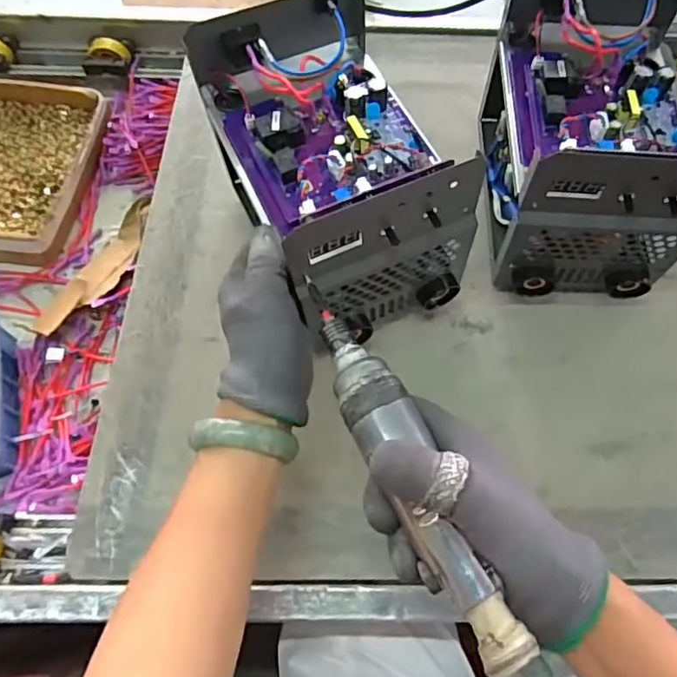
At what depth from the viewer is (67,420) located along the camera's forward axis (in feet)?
1.918

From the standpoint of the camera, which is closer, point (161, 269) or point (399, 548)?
point (399, 548)

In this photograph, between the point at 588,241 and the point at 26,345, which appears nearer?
the point at 588,241

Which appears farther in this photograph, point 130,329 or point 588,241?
point 130,329

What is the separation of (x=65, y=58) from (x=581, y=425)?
29.91 inches

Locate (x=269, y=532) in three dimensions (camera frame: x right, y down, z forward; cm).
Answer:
(-5.2, 14.9, 49.0)

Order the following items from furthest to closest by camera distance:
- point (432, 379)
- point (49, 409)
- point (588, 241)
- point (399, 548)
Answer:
1. point (49, 409)
2. point (432, 379)
3. point (588, 241)
4. point (399, 548)

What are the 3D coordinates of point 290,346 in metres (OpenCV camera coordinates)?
(-0.031, 0.003, 0.403)

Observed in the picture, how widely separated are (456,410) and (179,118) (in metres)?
0.435

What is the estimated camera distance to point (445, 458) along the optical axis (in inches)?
11.87

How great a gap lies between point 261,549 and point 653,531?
0.309 meters

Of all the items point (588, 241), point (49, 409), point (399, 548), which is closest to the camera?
point (399, 548)

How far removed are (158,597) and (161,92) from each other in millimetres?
583

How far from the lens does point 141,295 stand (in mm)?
562

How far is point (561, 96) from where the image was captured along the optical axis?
43.1 cm

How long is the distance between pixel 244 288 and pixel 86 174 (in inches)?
15.20

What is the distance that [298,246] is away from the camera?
381mm

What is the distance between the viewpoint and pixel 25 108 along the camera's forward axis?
71.1cm

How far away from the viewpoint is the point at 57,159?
0.670 metres

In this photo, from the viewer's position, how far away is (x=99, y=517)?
1.610ft

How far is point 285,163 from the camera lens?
0.417 m

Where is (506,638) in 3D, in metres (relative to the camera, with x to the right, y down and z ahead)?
(0.083, 0.144, 0.299)

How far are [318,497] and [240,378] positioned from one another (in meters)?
0.155
